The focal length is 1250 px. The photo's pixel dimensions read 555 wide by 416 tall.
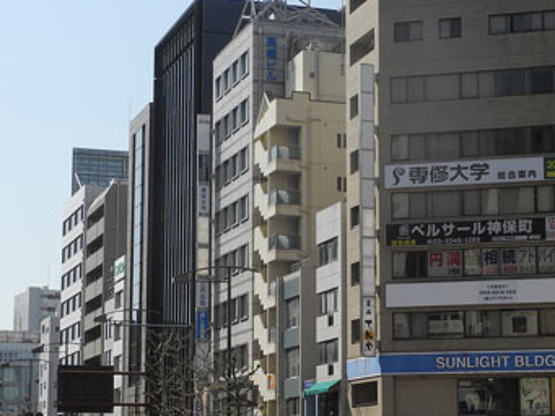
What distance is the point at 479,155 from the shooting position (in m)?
66.6

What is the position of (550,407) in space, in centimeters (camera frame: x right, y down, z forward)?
(1413, 1030, 6412)

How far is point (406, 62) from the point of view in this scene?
68.7 metres

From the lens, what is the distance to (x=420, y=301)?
65.6 metres

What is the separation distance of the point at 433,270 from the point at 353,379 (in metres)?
8.31

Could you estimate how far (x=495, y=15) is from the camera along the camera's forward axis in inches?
2689

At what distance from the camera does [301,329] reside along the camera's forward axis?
79381 millimetres

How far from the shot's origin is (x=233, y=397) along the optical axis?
7525 centimetres

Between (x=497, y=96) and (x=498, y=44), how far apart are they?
9.80 ft

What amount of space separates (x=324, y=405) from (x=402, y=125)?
1833cm

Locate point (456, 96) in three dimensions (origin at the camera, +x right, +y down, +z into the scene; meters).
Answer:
(9.67, -6.02, 67.55)

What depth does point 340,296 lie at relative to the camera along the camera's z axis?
2887 inches

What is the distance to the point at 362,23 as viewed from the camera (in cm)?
7264

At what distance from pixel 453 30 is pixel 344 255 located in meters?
14.7

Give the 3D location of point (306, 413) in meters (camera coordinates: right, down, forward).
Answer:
(1.84, 12.93, 78.24)

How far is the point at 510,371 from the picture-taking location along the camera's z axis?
6427 centimetres

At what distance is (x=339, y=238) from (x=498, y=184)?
12.1 m

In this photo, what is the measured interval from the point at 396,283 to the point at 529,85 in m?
12.9
